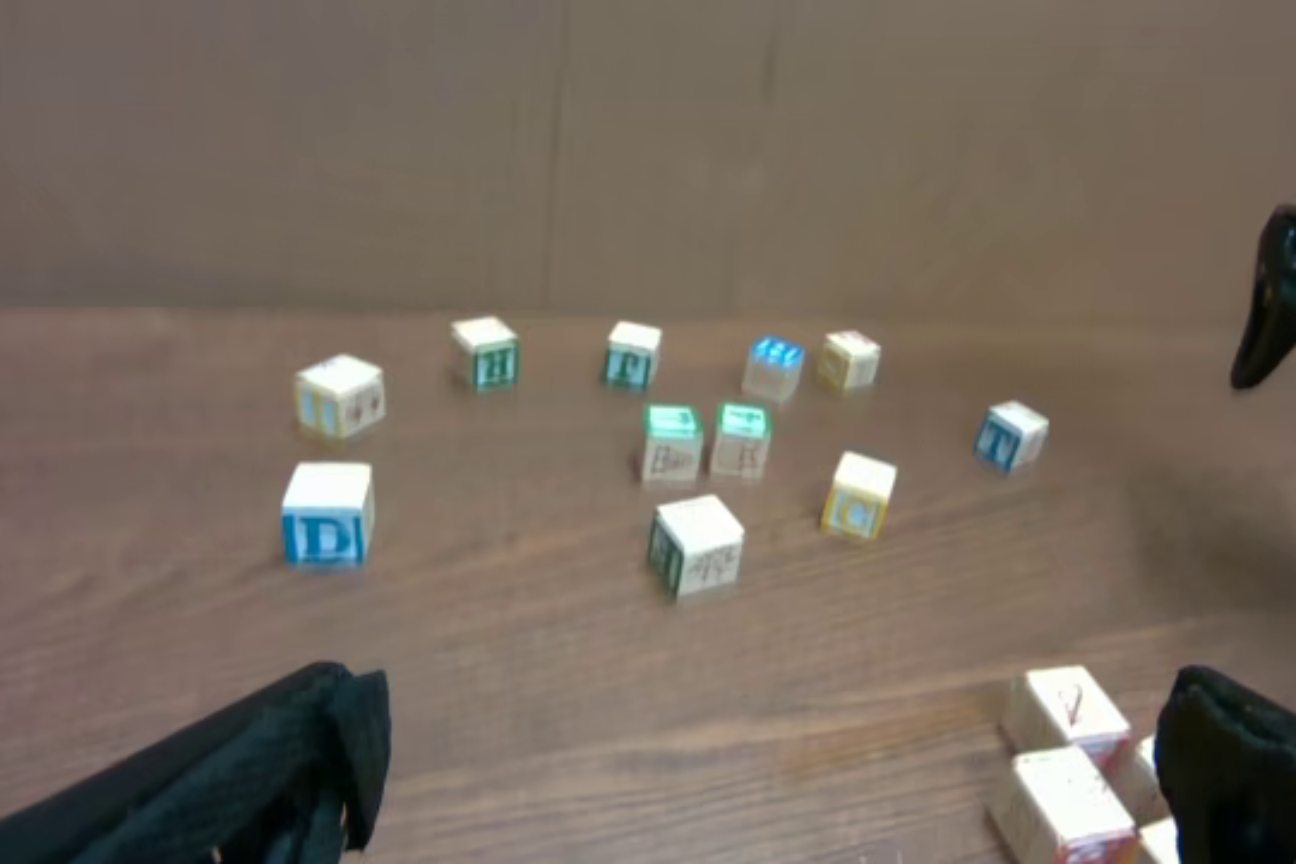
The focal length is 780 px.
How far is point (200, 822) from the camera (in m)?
0.067
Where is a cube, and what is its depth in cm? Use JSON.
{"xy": [339, 387], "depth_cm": 38.5}
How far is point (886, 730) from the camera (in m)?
0.303
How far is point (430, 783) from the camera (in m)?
0.251
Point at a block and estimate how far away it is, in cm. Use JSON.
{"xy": [327, 500], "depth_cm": 31.4}
